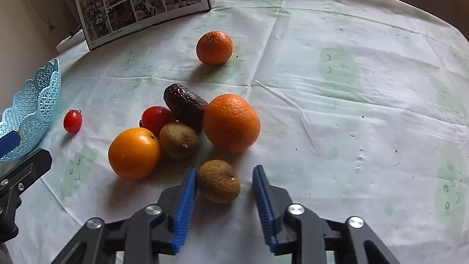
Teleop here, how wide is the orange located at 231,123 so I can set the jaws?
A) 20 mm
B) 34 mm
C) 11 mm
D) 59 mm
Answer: B
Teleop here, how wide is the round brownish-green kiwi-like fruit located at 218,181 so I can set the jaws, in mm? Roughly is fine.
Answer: 23 mm.
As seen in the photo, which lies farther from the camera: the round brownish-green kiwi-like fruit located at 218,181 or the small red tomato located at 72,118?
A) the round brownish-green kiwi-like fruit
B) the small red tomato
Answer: B
